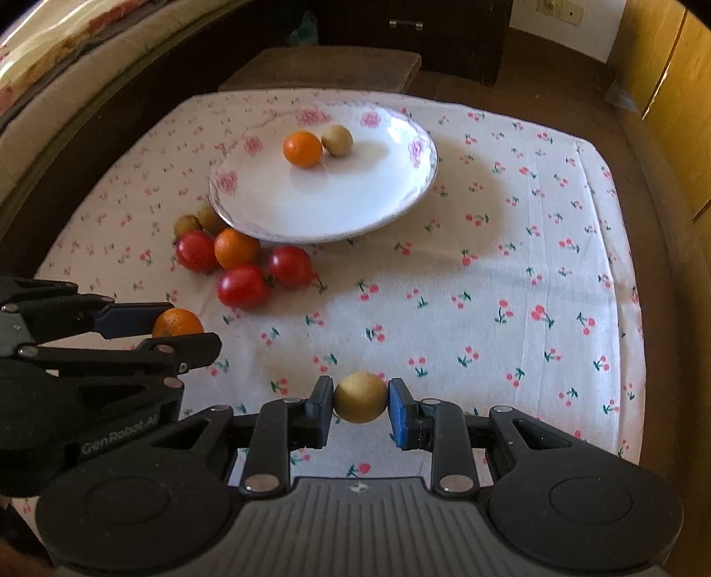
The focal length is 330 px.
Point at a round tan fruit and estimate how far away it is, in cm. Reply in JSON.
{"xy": [360, 397], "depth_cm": 13.2}
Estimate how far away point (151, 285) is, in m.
0.23
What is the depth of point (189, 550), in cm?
3.5
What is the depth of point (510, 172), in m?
0.27
